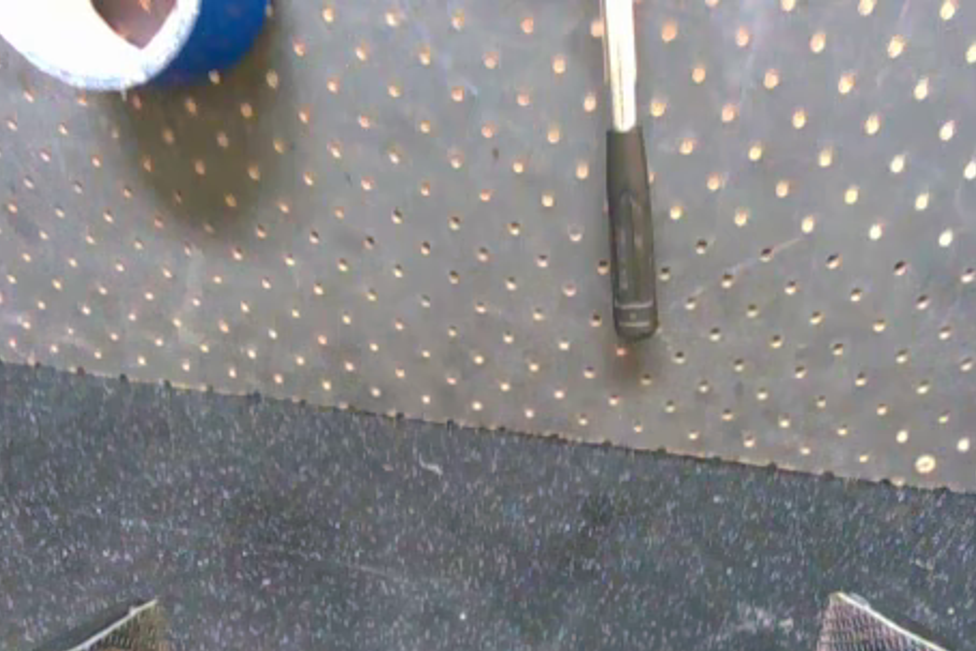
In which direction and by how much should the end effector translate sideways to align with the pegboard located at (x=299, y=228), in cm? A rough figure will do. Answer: Maybe 11 centimeters to the left.
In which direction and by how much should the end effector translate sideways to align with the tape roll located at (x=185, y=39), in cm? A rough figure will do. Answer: Maybe 13 centimeters to the left.
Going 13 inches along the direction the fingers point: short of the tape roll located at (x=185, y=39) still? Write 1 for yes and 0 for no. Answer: 0
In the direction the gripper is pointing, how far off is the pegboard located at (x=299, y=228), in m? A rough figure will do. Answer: Roughly 0.24 meters.
